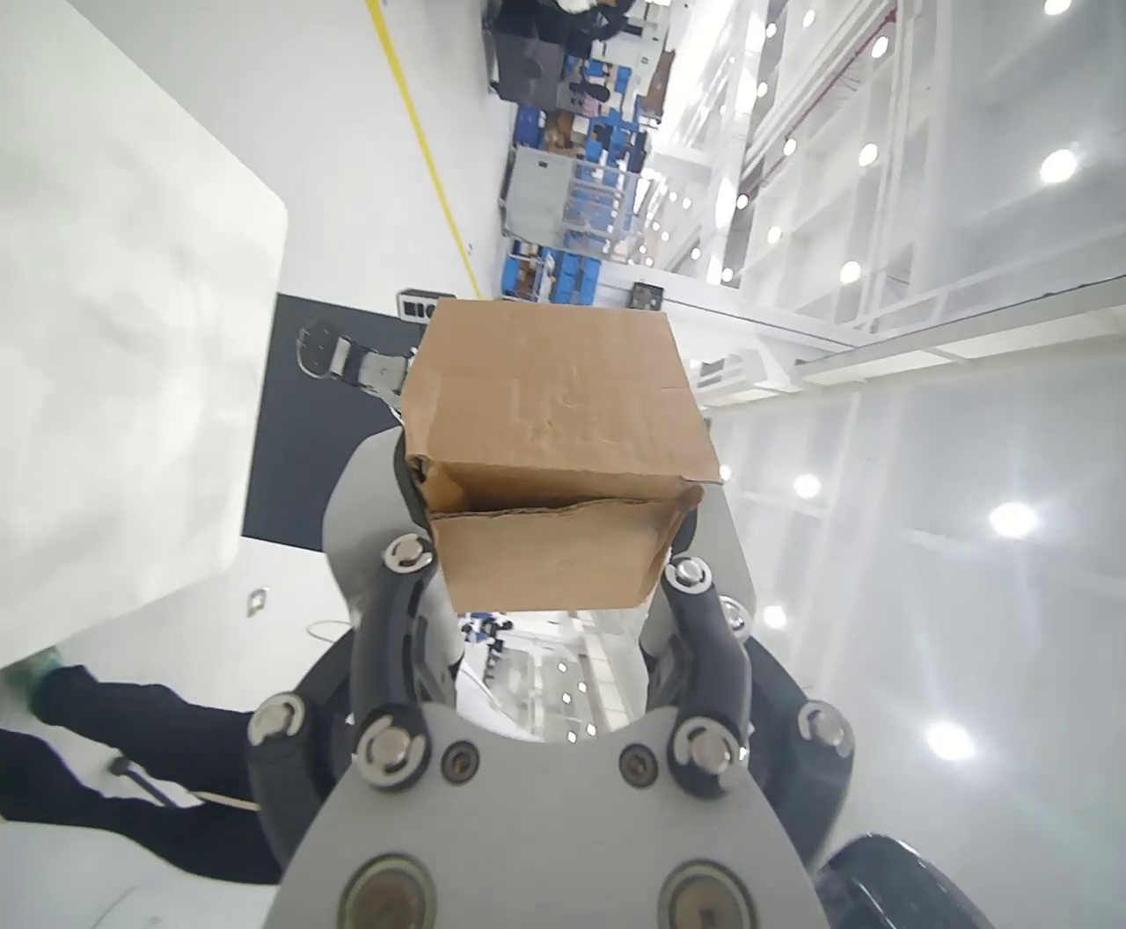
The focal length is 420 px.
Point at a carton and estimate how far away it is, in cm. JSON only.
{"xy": [556, 415], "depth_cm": 10.5}
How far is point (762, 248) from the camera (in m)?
7.909
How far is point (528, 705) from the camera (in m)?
8.379
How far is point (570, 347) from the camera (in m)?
0.123
